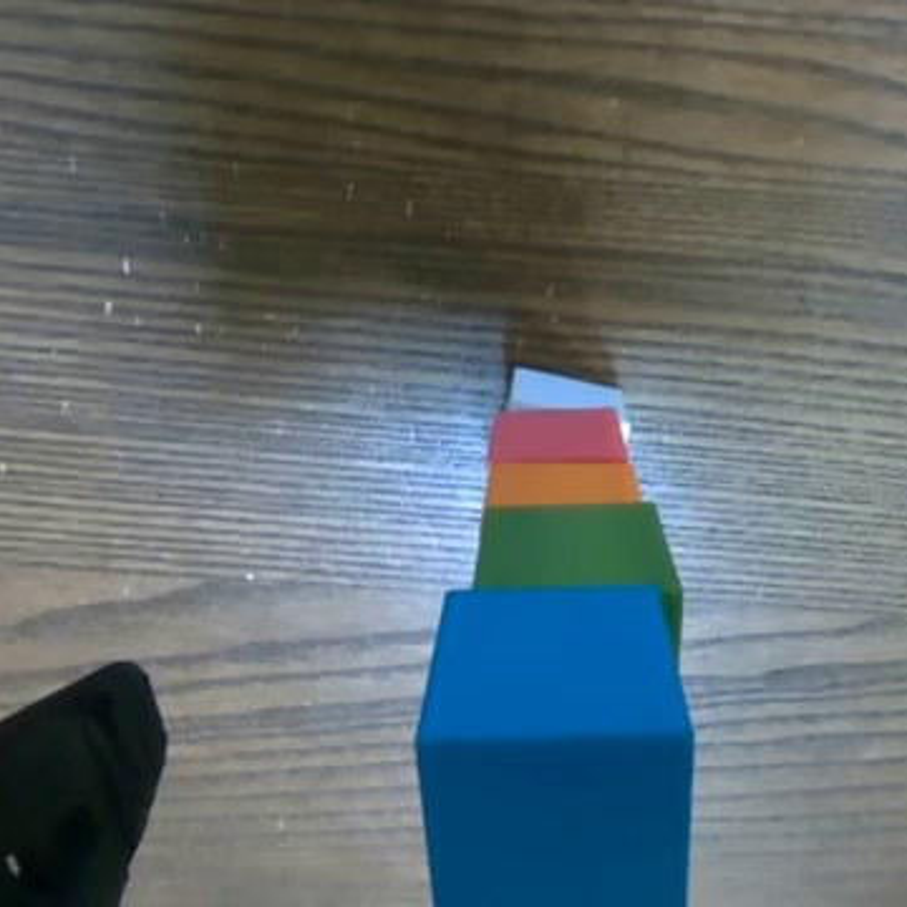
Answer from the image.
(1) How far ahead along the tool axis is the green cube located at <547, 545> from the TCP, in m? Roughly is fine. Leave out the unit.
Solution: 0.02
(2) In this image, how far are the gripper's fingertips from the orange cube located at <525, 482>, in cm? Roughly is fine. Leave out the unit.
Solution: 5
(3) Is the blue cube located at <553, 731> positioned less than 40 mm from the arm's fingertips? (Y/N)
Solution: Y
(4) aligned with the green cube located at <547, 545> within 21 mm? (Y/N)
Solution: Y
